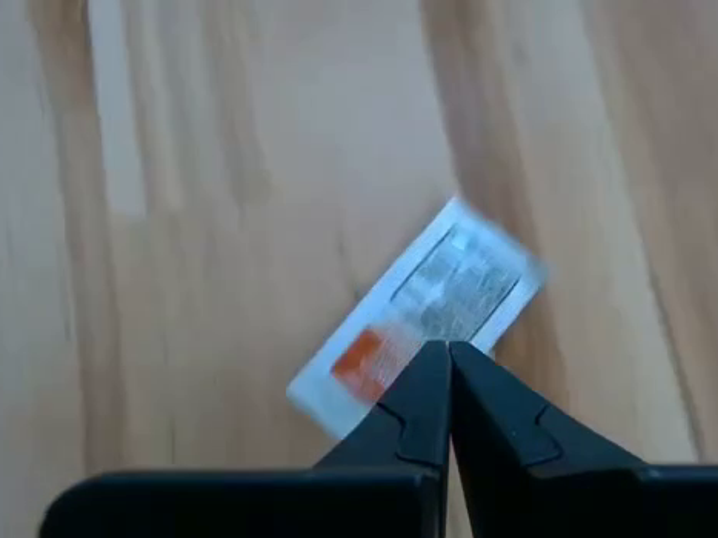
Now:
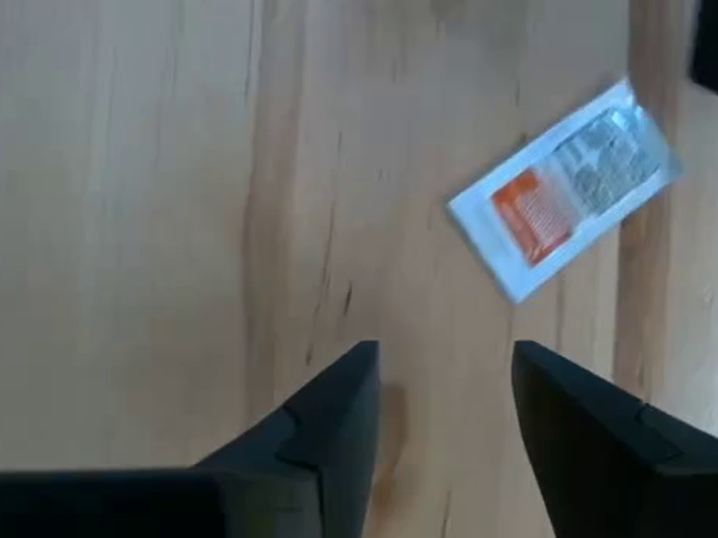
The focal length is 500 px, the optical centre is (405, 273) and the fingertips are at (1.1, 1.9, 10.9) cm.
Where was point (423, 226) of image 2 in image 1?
[266, 420]
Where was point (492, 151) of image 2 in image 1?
[327, 314]
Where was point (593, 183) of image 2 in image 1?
[444, 321]
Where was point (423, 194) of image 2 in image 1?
[260, 387]
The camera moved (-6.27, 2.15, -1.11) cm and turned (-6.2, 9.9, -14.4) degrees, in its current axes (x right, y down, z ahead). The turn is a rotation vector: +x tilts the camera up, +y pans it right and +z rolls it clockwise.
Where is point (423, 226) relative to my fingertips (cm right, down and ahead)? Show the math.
In image 1: (266, 420)
Lens distortion: small
Without the rotation = (266, 420) rotated by (6.2, -9.9, 14.4) degrees = (144, 320)
Shift in x = 144 − 423 = -279 px
Pixels from centre = 144 − 405 = -261 px
Depth = (focal length × move right − pixels from centre × move ahead) ÷ shift = (500 × (-6.27) − (-261) × (-1.11)) ÷ (-279) = (-3135 − 289.71) ÷ (-279) = -3424.71 ÷ (-279) = 12.3 cm
Right of the camera = (x − centre x) × depth ÷ focal length = (423 − 405) × 12.3 ÷ 500 = 0.4 cm
Down from the camera = (y − centre y) × depth ÷ focal length = (226 − 273) × 12.3 ÷ 500 = -1.2 cm
From the fingertips = (right, down, depth) − fingertips = (0.4, -1.2, 12.3) − (1.1, 1.9, 10.9) = (-0.7, -3.1, 1.4) cm
Would the fingertips close on that exact spot? no
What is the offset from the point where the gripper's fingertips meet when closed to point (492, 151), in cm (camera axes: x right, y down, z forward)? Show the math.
In image 1: (327, 314)
Lens distortion: small
Without the rotation = (327, 314) rotated by (6.2, -9.9, 14.4) degrees = (235, 228)
Shift in x = 235 − 492 = -257 px
Pixels from centre = 235 − 405 = -170 px
Depth = (focal length × move right − pixels from centre × move ahead) ÷ shift = (500 × (-6.27) − (-170) × (-1.11)) ÷ (-257) = (-3135 − 188.7) ÷ (-257) = -3323.7 ÷ (-257) = 12.9 cm
Right of the camera = (x − centre x) × depth ÷ focal length = (492 − 405) × 12.9 ÷ 500 = 2.2 cm
Down from the camera = (y − centre y) × depth ÷ focal length = (151 − 273) × 12.9 ÷ 500 = -3.1 cm
From the fingertips = (right, down, depth) − fingertips = (2.2, -3.1, 12.9) − (1.1, 1.9, 10.9) = (1.1, -5.0, 2.0) cm
Would the fingertips close on that exact spot? no
